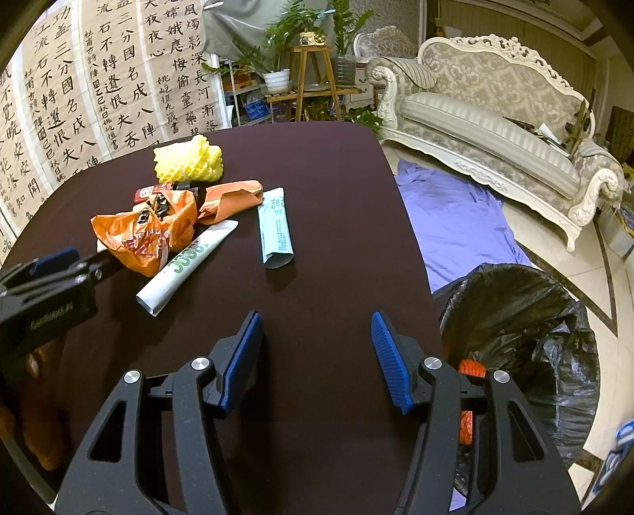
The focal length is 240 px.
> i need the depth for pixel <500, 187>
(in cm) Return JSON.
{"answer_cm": 115}
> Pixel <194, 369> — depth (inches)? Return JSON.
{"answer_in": 3}
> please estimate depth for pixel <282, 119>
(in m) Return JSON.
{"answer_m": 1.54}
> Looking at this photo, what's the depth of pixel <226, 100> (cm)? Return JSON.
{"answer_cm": 114}
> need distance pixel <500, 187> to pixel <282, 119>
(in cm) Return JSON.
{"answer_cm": 152}
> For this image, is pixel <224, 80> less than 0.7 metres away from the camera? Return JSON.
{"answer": false}
